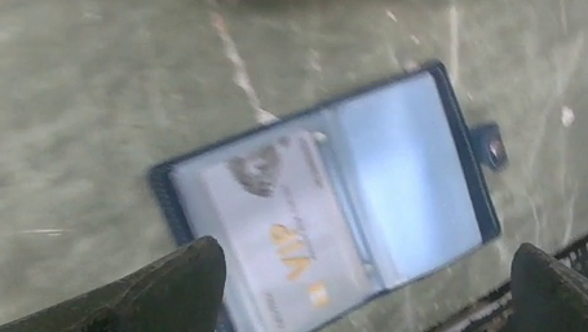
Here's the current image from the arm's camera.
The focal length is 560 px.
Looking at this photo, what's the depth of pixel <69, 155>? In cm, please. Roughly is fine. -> Maybe 25 centimeters.
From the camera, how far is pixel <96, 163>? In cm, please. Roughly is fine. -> 26 centimeters or so.
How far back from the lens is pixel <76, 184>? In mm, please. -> I'd estimate 255 millimeters.
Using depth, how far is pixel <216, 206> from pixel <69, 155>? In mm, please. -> Looks like 64 millimeters.
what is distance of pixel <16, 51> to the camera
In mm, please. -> The camera is 250 millimeters from pixel <16, 51>.
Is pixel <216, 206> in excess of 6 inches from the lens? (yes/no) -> yes
